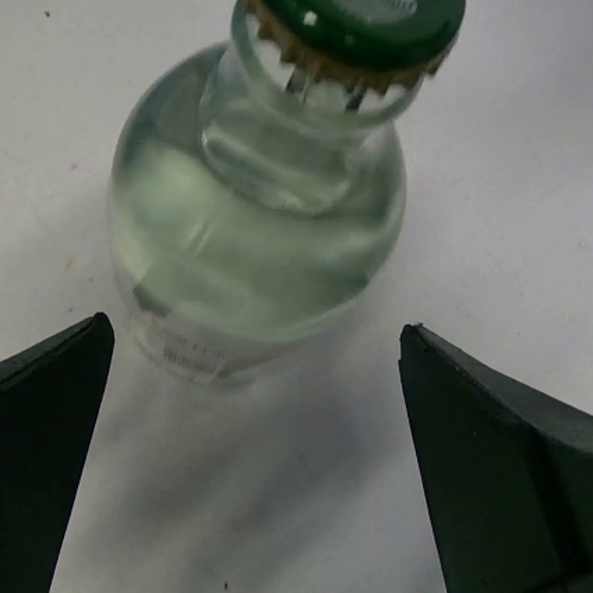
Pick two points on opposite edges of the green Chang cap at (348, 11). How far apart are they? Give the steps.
True size: about 2.4 cm
Edge pixels: (251, 11), (463, 11)
Apparent size = 463 - 251 = 212 px
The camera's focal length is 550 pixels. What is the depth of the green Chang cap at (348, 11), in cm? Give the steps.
Distance = focal length * true size / apparent size = 550 * 2.4 / 212 = 6.2 cm
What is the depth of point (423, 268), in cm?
24.4
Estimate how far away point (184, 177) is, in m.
0.096
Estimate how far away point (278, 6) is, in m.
0.060
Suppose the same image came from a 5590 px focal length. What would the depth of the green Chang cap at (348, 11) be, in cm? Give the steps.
Distance = focal length * true size / apparent size = 5590 * 2.4 / 212 = 63.3 cm
